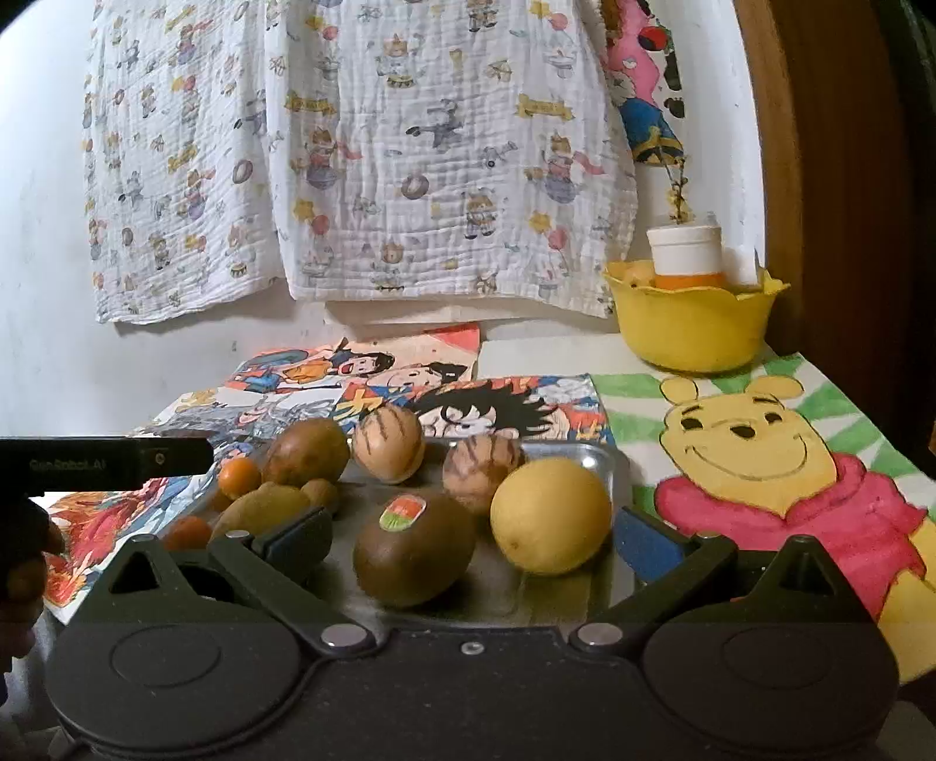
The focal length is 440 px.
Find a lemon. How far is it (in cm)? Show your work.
Location: (550, 511)
Edges: (499, 547), (602, 484)
Size in the image = sqrt((602 - 499)**2 + (547 - 484)**2) = 121 px
Real size ~ 5.6 cm
Depth = focal length * real size / size in the image = 440 * 5.6 / 121 = 20.4 cm
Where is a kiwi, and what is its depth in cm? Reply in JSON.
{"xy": [414, 548], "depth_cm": 17.9}
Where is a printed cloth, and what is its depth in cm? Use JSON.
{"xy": [346, 149], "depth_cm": 48.3}
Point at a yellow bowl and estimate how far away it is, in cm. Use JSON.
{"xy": [690, 328], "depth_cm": 37.5}
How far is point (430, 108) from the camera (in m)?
0.455
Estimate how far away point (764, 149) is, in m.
0.372
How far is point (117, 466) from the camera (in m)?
0.124
